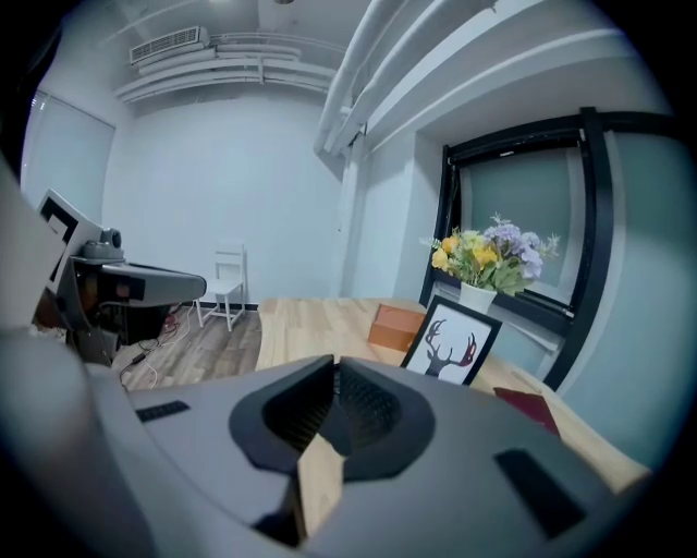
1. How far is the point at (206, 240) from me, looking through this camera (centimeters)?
Maybe 154.4 cm.
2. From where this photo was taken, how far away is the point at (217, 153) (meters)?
Roughly 1.313 m.
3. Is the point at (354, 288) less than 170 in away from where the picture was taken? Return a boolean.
True
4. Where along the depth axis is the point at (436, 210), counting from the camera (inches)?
Approximately 39.5 in.
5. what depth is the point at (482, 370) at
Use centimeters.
Roughly 34.8 cm from the viewpoint.
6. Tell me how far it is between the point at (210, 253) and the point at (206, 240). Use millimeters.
Approximately 159 mm.
